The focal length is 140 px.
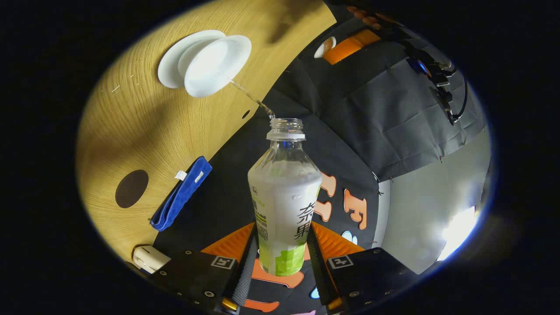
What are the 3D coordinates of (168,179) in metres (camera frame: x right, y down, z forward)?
(-0.250, 0.046, 0.239)

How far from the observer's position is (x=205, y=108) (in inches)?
8.63

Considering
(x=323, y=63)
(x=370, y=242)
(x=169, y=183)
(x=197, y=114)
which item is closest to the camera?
(x=197, y=114)

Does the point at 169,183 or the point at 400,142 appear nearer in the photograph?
the point at 169,183

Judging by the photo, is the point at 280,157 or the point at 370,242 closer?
the point at 280,157

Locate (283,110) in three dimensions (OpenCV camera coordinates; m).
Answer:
(0.016, -0.318, 0.745)

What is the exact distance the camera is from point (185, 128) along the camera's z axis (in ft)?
0.666

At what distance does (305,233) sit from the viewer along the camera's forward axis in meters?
0.109

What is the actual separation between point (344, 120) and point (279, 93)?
1.537 feet

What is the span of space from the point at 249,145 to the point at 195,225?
0.424 metres

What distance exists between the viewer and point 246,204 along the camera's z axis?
0.485 m

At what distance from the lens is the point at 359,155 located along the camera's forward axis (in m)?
1.053

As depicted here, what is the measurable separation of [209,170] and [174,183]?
0.595 ft

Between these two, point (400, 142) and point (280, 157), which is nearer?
point (280, 157)

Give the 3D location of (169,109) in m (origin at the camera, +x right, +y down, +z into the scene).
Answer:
(-0.143, -0.075, 0.127)

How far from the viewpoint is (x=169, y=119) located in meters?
0.142

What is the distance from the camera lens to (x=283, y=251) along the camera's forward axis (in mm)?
105

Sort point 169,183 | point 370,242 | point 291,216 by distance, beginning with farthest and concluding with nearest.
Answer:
point 370,242 > point 169,183 > point 291,216

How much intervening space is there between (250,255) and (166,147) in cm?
21.8

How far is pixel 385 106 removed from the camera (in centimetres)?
77.6

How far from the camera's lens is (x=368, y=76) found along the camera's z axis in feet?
2.194

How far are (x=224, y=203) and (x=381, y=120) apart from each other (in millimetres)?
1150

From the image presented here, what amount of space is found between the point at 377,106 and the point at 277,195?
112.0 cm
